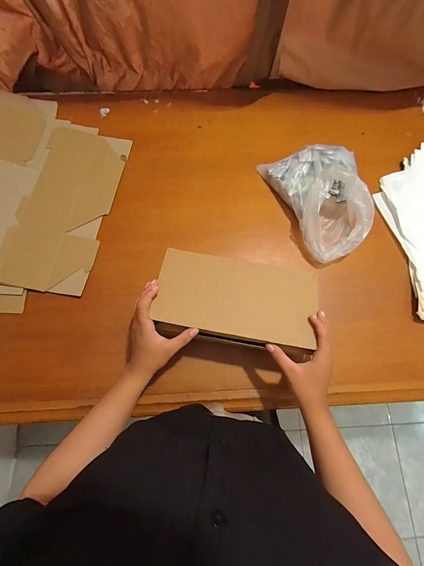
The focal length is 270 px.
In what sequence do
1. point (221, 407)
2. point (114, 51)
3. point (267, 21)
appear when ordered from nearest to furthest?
1. point (221, 407)
2. point (267, 21)
3. point (114, 51)

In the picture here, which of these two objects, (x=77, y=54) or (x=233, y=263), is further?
(x=77, y=54)

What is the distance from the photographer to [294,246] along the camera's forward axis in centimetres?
59.4

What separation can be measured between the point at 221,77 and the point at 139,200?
0.41m

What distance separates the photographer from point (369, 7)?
1.845 ft

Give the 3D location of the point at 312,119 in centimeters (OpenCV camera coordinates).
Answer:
(25.8, -41.9, 69.9)

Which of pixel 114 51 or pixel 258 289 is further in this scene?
pixel 114 51

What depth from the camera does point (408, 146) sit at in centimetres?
66.4

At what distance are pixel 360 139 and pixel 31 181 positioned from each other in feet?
2.71

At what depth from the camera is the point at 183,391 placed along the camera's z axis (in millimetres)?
517

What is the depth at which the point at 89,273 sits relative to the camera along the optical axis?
1.881 ft

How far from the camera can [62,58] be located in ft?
2.42

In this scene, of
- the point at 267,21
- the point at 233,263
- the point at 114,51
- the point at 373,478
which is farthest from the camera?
the point at 373,478

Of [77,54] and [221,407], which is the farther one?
[77,54]

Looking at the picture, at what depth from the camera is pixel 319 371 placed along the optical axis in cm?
40.6

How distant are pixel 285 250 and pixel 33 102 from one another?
724 millimetres

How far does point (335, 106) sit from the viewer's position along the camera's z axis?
0.72 meters

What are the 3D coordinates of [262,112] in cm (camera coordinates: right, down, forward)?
(13.0, -44.1, 70.6)

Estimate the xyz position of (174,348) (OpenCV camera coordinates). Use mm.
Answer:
(-57, 101, 418)

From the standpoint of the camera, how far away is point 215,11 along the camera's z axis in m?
0.55

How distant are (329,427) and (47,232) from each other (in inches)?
25.27

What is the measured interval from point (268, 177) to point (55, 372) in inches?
24.22

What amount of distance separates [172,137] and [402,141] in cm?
56.8
